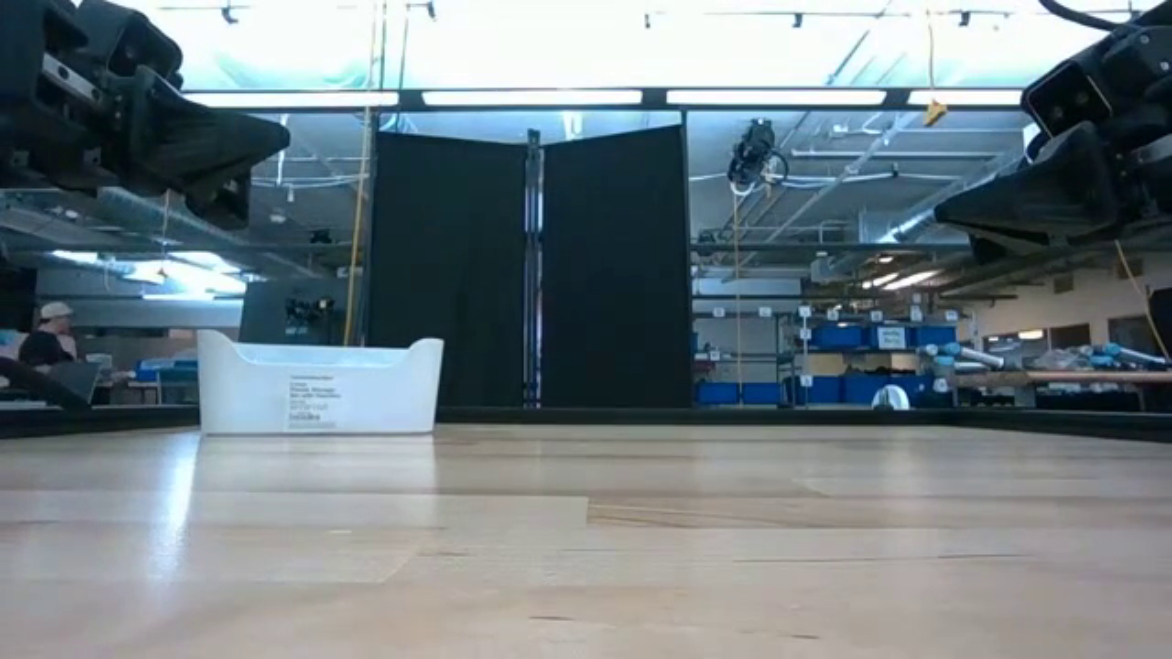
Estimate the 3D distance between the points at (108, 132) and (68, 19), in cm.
6.0
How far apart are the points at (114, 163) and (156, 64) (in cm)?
8.3
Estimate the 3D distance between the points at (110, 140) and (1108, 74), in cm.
57.6
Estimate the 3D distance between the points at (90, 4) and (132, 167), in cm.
9.7
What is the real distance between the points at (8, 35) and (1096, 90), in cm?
57.6
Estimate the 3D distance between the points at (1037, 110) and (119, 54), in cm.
58.0
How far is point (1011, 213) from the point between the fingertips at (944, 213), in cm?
3.4
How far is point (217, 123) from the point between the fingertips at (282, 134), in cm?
3.6
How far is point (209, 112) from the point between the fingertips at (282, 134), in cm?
4.0
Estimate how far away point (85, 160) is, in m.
0.348
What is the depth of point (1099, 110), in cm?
35.2
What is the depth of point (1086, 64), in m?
0.345
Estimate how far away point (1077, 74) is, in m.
0.352
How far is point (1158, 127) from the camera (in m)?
0.336
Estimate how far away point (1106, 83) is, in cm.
34.4
